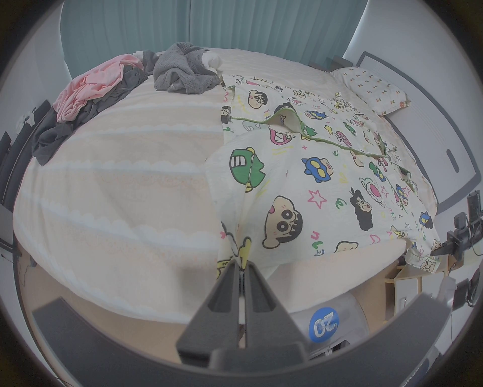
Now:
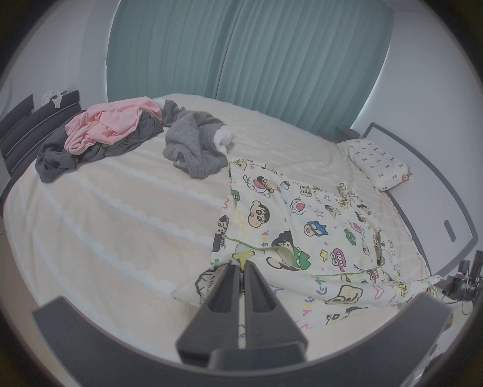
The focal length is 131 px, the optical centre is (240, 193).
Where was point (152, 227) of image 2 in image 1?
[160, 130]
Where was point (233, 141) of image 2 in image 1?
[220, 67]
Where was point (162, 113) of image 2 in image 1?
[143, 63]
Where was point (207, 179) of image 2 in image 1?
[204, 94]
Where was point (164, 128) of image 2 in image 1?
[148, 76]
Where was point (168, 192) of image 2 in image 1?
[169, 107]
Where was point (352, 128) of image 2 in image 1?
[344, 58]
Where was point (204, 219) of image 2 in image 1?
[209, 115]
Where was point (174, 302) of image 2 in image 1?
[194, 177]
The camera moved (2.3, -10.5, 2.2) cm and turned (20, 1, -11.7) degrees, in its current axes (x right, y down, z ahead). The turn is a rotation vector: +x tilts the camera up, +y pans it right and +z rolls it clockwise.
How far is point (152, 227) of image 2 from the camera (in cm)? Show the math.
Same point in image 1: (160, 130)
Lens distortion: too large to triangulate
Depth ≈ 16.8 cm
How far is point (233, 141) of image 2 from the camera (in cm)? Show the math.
Same point in image 1: (220, 67)
Lens distortion: too large to triangulate
Depth ≈ 44.0 cm
